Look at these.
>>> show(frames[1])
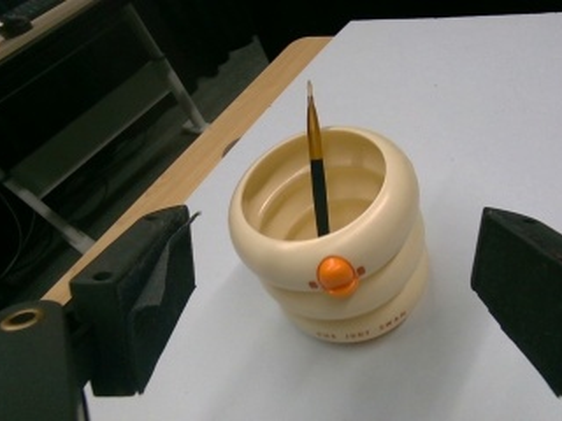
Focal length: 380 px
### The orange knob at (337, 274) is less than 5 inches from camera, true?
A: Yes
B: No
B

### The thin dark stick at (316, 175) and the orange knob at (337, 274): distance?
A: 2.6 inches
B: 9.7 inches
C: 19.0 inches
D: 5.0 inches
A

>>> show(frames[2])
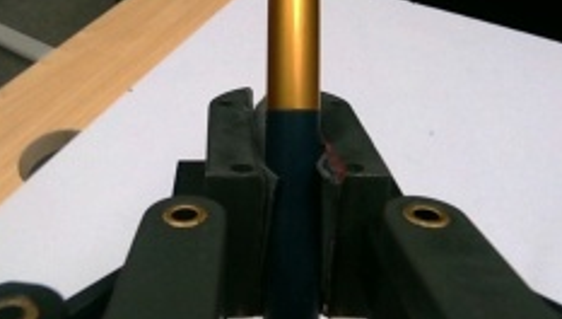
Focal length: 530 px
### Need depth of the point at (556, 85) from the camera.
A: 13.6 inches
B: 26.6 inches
A

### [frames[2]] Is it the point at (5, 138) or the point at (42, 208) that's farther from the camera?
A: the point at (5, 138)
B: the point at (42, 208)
A

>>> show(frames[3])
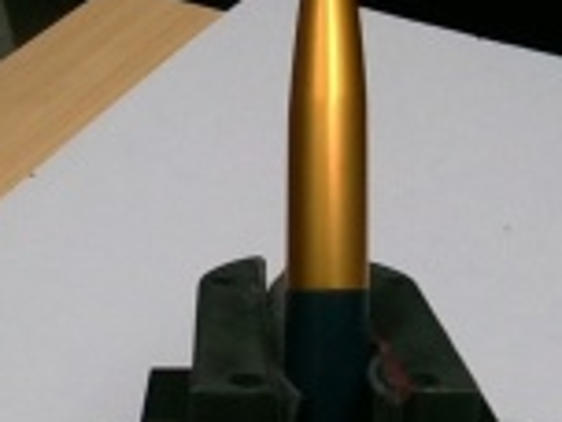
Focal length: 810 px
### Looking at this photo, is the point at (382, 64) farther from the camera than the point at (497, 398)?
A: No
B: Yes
B

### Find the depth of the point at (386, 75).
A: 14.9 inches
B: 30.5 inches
A

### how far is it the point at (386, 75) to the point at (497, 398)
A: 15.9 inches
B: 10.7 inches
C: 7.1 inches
C

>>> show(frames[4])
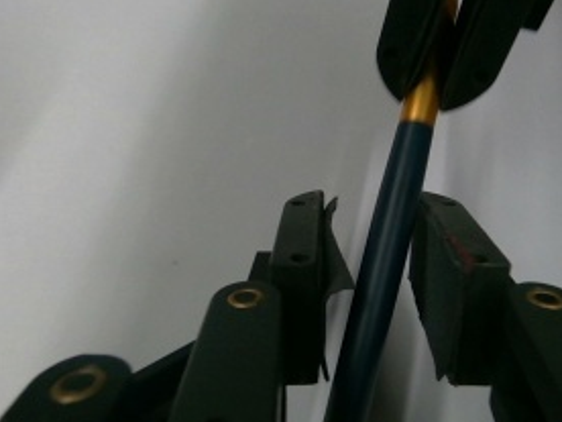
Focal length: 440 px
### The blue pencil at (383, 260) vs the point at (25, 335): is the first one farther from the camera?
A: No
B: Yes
A

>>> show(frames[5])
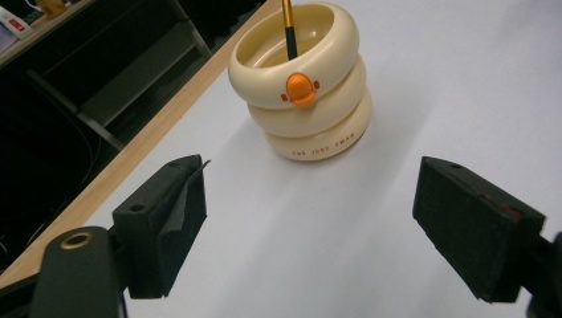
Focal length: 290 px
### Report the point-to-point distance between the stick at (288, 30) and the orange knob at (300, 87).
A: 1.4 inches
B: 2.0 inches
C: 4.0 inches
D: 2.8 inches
D

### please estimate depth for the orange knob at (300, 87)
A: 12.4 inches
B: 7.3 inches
B

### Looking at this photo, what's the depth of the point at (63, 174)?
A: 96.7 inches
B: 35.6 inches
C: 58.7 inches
C

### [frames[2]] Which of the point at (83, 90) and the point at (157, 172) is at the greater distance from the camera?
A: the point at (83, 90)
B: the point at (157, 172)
A

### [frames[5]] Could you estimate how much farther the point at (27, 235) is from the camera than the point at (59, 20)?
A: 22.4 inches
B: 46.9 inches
A

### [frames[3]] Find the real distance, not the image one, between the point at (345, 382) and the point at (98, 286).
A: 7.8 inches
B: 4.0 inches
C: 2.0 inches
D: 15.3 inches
A

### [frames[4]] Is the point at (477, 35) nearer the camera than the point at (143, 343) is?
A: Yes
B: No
A

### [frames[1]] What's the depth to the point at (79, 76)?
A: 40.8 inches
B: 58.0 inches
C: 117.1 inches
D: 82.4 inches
B

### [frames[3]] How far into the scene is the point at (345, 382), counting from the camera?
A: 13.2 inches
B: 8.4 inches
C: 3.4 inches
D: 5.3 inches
C

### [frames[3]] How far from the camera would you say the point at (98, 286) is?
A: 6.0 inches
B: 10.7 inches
B

